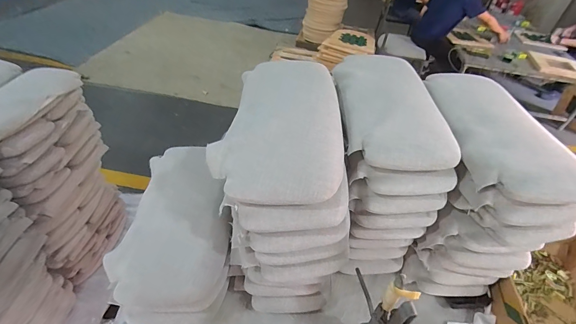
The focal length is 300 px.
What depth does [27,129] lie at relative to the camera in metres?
0.969

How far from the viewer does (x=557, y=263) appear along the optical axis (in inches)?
35.66

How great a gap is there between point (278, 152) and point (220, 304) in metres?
0.413

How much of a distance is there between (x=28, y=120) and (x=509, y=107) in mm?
1387

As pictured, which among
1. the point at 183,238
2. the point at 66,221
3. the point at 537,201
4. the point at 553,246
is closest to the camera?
the point at 537,201

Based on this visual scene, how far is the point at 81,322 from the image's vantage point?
1252 millimetres

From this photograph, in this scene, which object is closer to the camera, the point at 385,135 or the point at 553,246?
the point at 385,135

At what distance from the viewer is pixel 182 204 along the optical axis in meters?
0.729

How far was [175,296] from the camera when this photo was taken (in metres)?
0.609

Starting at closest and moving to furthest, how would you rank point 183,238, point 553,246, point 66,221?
point 183,238
point 553,246
point 66,221

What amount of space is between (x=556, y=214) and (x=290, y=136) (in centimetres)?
52.2

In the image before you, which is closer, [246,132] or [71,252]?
[246,132]

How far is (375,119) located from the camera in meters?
0.631

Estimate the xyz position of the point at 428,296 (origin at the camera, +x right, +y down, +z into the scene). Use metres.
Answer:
(0.371, 0.354, 0.795)

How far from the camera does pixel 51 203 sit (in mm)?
1113

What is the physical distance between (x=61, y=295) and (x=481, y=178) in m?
1.561

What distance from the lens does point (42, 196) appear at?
42.00 inches

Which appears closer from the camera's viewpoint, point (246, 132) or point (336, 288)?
point (246, 132)

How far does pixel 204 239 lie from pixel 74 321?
1.030 meters

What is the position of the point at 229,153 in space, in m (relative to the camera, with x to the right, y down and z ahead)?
(-0.102, -0.015, 0.529)

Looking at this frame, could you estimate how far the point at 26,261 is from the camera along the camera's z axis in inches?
39.78

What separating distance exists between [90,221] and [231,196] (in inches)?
47.17

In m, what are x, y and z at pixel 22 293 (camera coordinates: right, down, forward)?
(-0.906, 0.448, 1.030)
